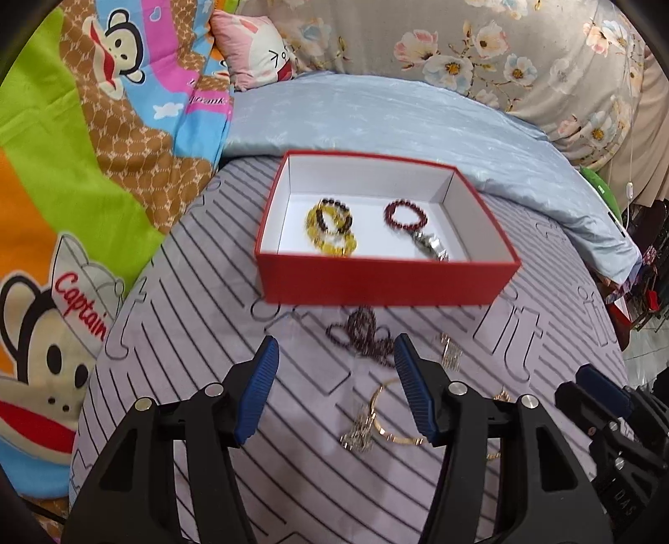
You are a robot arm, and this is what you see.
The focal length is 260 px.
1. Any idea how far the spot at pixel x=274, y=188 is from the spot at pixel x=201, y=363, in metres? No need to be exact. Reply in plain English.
A string stretched from the spot at pixel x=274, y=188 to the spot at pixel x=201, y=363 would measure 0.17 metres.
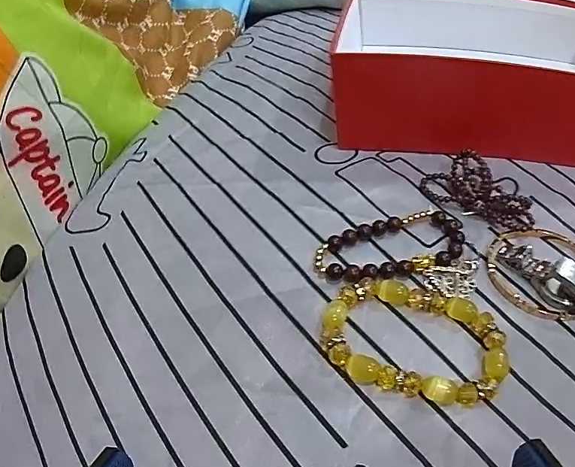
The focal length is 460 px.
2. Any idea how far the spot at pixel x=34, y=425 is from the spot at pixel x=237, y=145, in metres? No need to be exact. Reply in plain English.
A string stretched from the spot at pixel x=34, y=425 to the spot at pixel x=237, y=145 would measure 0.21 metres.
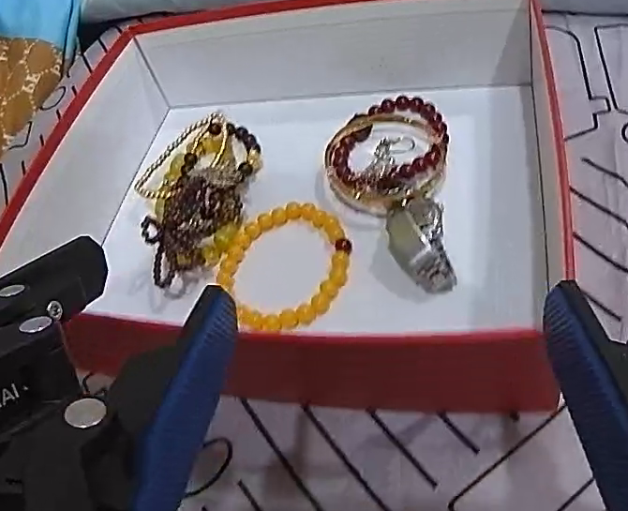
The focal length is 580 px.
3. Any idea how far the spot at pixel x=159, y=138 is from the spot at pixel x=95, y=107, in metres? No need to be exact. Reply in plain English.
A string stretched from the spot at pixel x=159, y=138 to the spot at pixel x=95, y=107 would measure 0.06 metres.
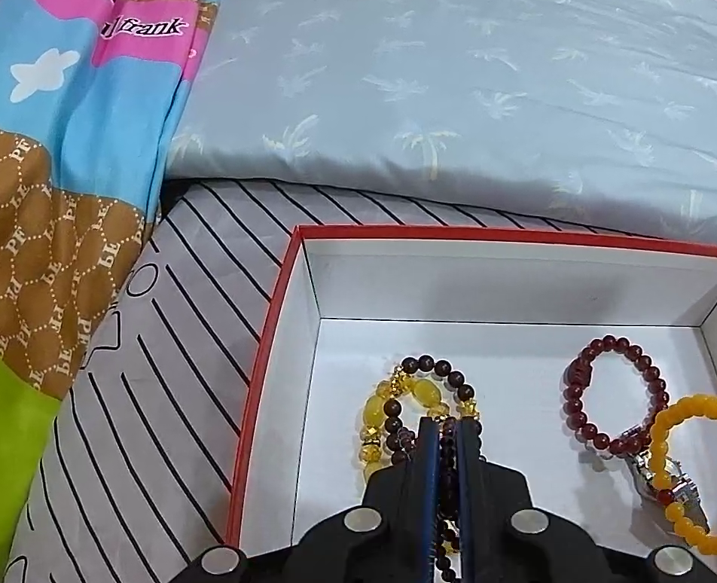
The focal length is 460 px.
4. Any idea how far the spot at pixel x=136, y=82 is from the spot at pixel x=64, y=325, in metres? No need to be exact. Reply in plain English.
A string stretched from the spot at pixel x=136, y=82 to the spot at pixel x=64, y=325 would measure 0.19 metres.
